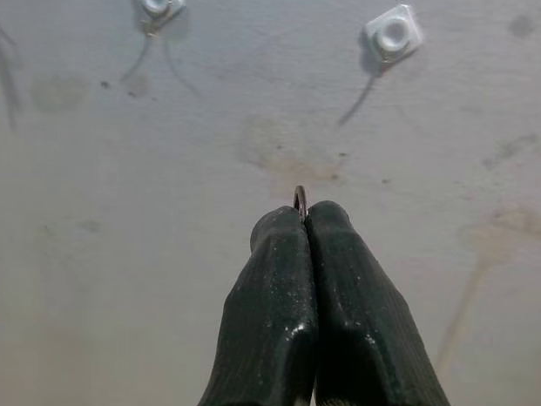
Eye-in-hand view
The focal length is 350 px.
[request] Work out which of point [44, 81] and point [537, 113] is closer to the camera.
[reply] point [537, 113]
[request] Work out which of point [106, 280] and point [511, 14] is closer to the camera.
[reply] point [511, 14]
[request] Work out which of point [214, 84] and point [459, 7] is closer to the camera.
[reply] point [459, 7]
[request] What is the depth value of point [505, 49]?
[reply] 329 millimetres
[request] Distance, point [459, 7] to point [537, 113]?
[reply] 131 millimetres
